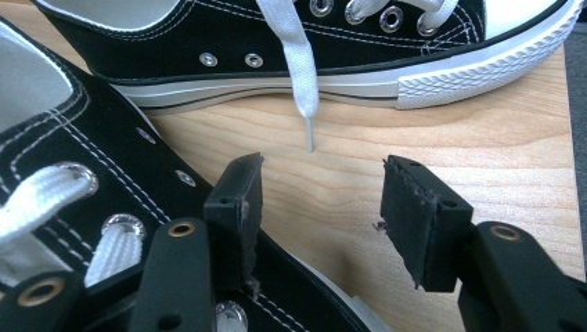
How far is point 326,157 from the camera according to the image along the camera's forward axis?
15.5cm

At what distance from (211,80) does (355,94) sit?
74 millimetres

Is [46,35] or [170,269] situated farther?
[46,35]

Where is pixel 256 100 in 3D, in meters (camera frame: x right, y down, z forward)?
(-0.021, -0.039, 0.180)

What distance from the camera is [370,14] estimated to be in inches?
4.89

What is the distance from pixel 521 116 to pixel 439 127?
1.60 inches

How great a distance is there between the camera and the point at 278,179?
0.498 feet

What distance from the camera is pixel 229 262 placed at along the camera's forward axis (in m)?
0.068

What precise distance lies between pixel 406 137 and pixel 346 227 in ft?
0.188

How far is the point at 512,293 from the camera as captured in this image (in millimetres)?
49

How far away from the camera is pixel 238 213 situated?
0.067m

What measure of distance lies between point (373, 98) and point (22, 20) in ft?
1.030

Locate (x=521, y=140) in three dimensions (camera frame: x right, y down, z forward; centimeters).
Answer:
(11.1, -1.2, 14.5)

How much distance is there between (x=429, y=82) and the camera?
0.457 feet

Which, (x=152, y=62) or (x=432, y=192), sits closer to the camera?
(x=432, y=192)

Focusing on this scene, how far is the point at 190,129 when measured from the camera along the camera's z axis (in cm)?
17.6

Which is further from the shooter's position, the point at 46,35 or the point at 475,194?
the point at 46,35

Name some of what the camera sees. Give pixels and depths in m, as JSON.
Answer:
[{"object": "laced sneaker", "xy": [83, 201], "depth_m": 0.088}]
